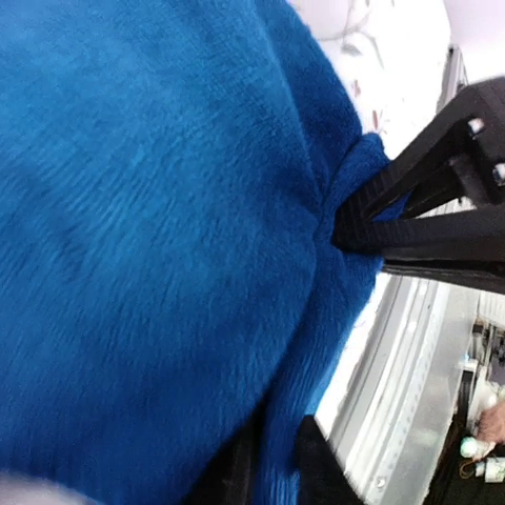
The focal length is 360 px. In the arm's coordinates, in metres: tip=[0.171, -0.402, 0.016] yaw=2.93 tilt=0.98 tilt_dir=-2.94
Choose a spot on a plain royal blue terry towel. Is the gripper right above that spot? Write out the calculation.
Plain royal blue terry towel: pixel (152, 158)
Going straight down, the gripper lands at: (262, 424)
Error right in the picture ≈ -0.030 m
Error up in the picture ≈ 0.071 m
Picture right, in the arm's axes = (cos(yaw), sin(yaw)) = (cos(2.93), sin(2.93)) = (-0.978, 0.210)
Picture up, in the arm's axes = (-sin(yaw), cos(yaw)) = (-0.210, -0.978)
Move = error right × picture right + error up × picture up = -0.030 × (-0.978, 0.210) + 0.071 × (-0.210, -0.978) = (0.014, -0.076) m
Goal = tip + move = (0.171, -0.402) + (0.014, -0.076) = (0.185, -0.478) m
Distance to move = √(0.014² + (-0.076)²) = 0.077 m
Lined up (within 0.02 m)? 0.077 ≥ 0.02, so no
